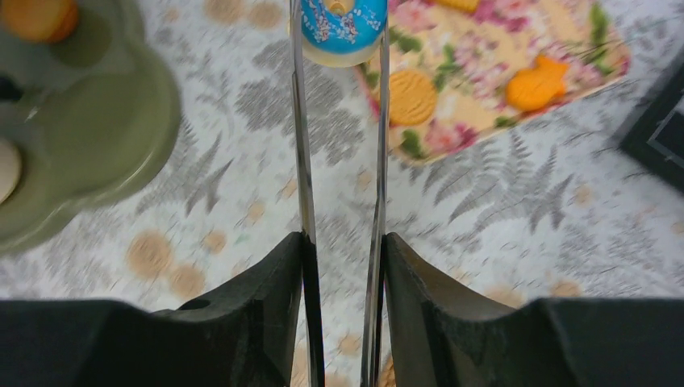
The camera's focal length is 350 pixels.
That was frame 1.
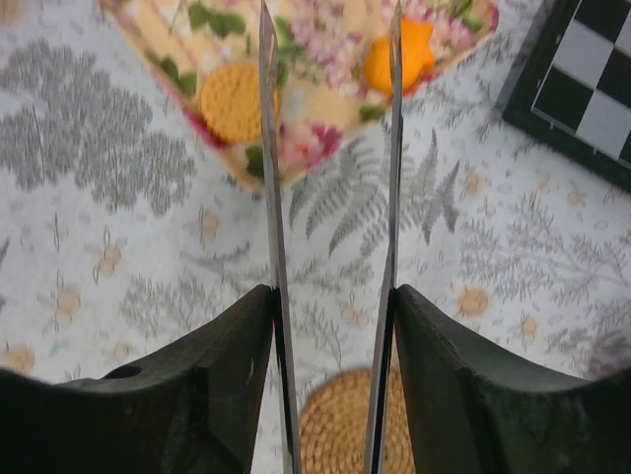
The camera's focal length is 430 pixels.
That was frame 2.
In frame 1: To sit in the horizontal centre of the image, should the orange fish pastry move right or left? left
